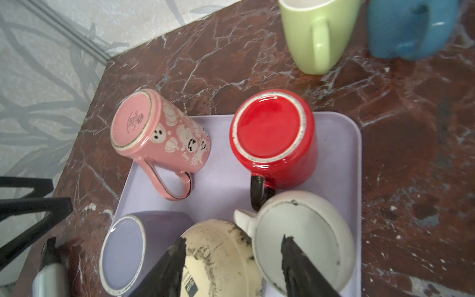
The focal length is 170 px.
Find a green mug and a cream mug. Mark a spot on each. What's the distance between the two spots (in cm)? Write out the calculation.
Green mug: at (317, 22), depth ≈ 16.5 cm
Cream mug: at (296, 213), depth ≈ 10.9 cm
Offset across the image ≈ 16.3 cm
Depth offset = 16.5 - 10.9 = 5.6 cm
Straight-line distance = √(offset across the image² + depth offset²) = √(16.3² + 5.6²) = 17.2 cm
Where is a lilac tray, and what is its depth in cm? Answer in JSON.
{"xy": [220, 193], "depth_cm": 25.2}
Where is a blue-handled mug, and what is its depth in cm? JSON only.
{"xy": [409, 26], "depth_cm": 16.3}
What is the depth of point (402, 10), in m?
0.154
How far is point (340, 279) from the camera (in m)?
0.093
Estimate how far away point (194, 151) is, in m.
0.246
